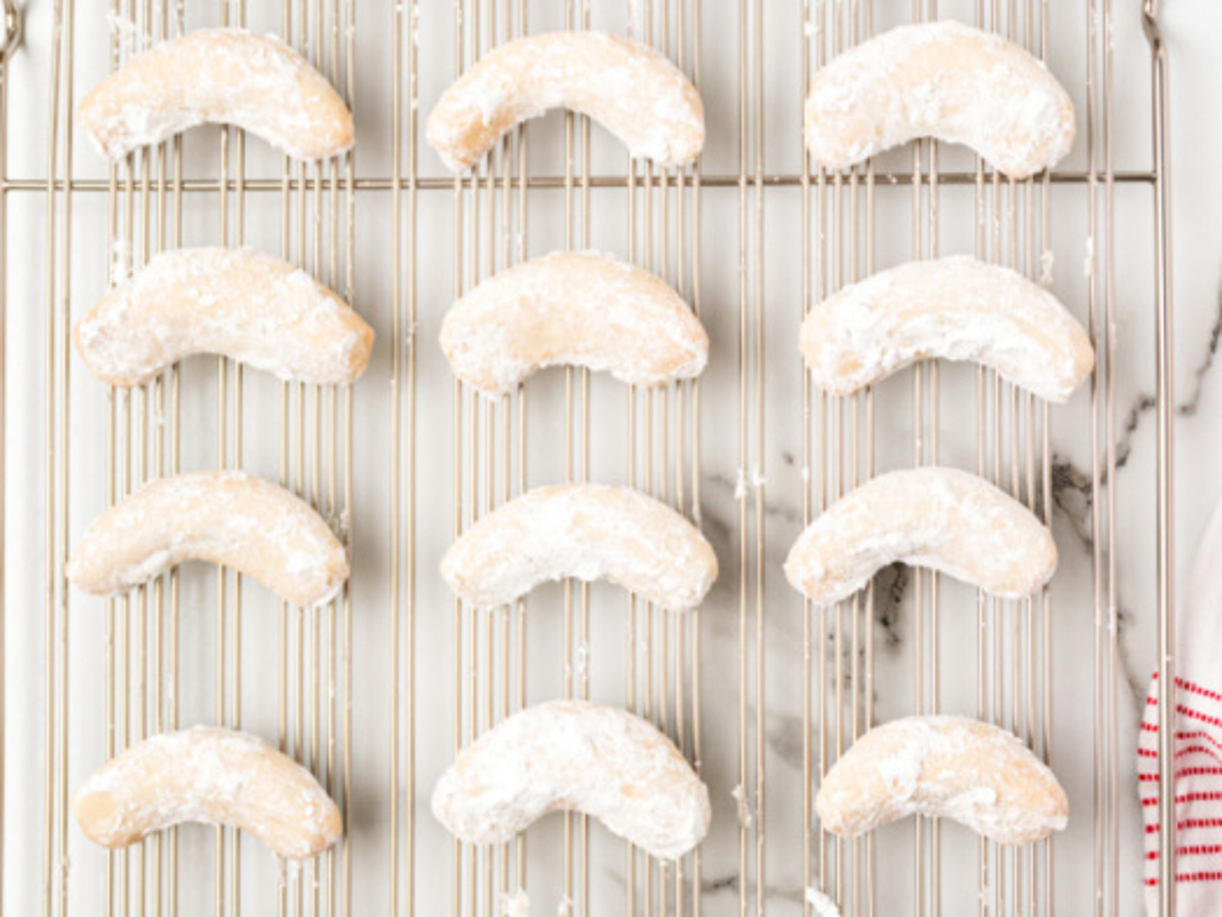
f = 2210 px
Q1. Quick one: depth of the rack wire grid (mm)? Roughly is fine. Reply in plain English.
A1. Roughly 557 mm from the viewpoint.

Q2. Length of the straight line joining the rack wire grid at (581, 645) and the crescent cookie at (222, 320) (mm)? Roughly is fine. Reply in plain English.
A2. About 120 mm.

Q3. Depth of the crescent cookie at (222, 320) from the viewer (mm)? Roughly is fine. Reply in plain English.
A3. About 537 mm.

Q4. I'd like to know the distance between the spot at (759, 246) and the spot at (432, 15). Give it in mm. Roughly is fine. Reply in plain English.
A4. About 102 mm.

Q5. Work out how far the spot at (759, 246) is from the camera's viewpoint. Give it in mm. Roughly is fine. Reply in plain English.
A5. 554 mm from the camera.

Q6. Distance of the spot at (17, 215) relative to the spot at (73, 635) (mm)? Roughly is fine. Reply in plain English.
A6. About 109 mm apart.

